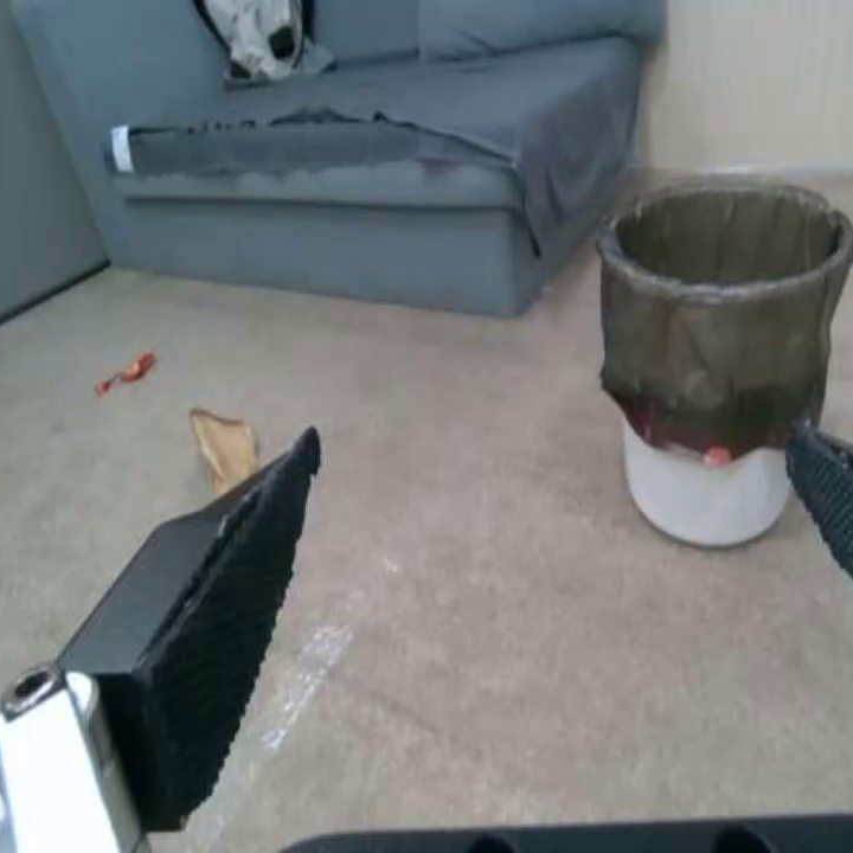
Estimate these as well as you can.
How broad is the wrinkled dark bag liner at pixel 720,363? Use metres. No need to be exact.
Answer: 0.20 m
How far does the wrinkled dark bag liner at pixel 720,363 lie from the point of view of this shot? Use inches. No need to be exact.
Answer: 19 in
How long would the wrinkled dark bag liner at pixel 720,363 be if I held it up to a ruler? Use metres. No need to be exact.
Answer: 0.28 m
